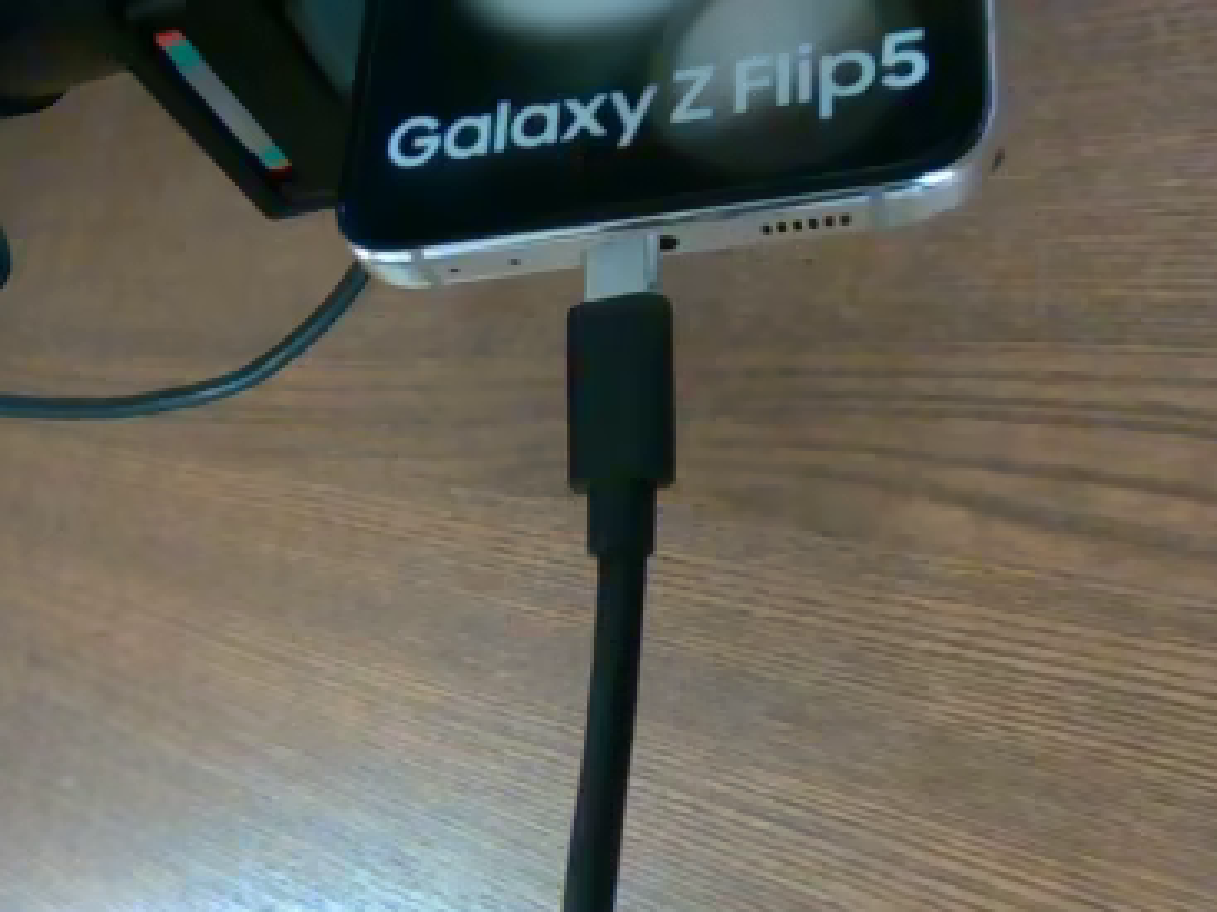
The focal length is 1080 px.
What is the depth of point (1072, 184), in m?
0.22
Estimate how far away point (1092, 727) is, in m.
0.20
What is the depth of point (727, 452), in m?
0.25
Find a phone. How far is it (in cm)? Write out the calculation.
Position in the image: (711, 127)
Edges: (349, 144), (989, 144)
Apparent size = 989 - 349 = 640 px
Real size ≈ 6.9 cm
Distance = focal length · real size / apparent size = 1080 · 6.9 / 640 = 11.6 cm
